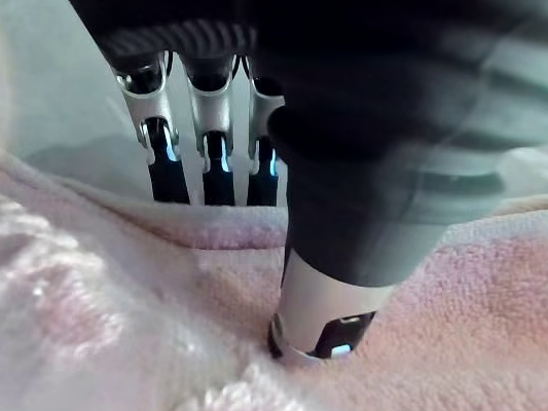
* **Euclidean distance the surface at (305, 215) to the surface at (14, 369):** 13.6 centimeters
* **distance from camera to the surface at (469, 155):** 5.6 centimeters
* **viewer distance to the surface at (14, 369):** 12.6 centimeters
